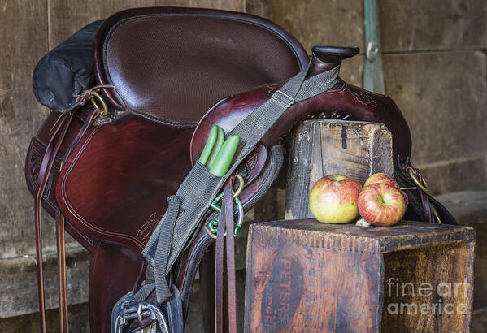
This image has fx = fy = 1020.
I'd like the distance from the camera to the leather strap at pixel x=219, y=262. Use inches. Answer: 64.4 in
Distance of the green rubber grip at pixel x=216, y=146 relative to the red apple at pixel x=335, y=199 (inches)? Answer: 8.2 in
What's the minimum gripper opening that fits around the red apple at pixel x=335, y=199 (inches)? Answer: 3.4 in
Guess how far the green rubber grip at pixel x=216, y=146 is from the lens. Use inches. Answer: 64.5 in
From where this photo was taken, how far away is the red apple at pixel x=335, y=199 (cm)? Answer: 159.6 cm
